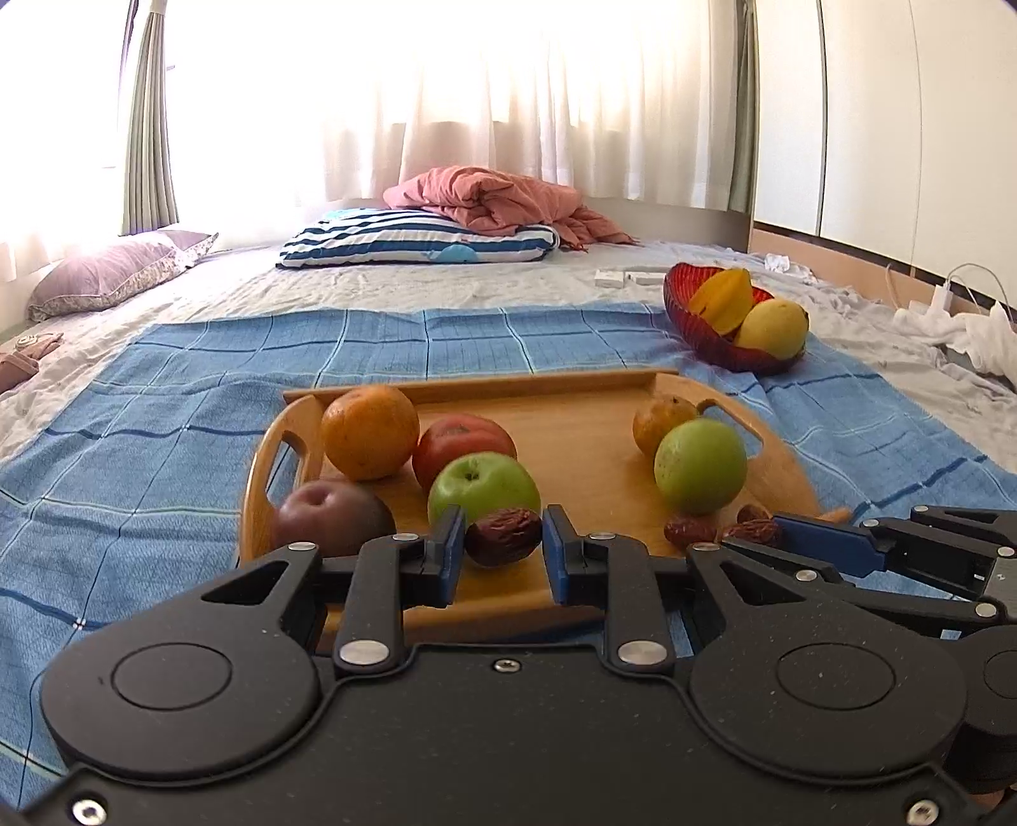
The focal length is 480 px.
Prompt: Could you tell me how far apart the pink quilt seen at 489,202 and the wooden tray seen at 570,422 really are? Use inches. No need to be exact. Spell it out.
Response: Thirty-five inches.

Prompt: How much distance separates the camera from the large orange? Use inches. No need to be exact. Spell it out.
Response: Eleven inches.

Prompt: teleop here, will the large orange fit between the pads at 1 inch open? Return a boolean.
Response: False

